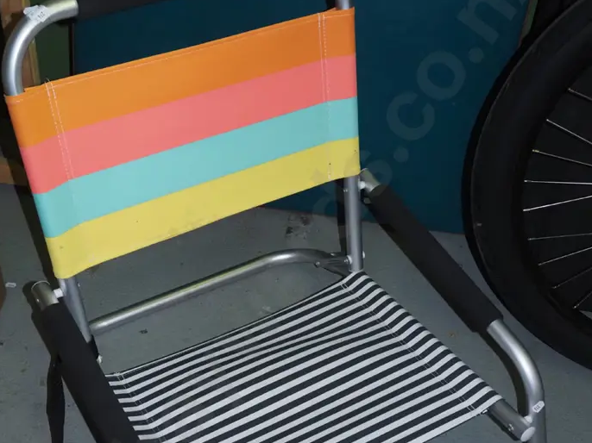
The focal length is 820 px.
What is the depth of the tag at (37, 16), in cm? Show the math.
Edge pixels: (23, 14), (49, 14)
Actual size ≈ 2.9 cm
Size in pixels = 49 - 23 = 26 px
Depth = focal length · actual size / size in pixels = 820 · 2.9 / 26 = 91.5 cm
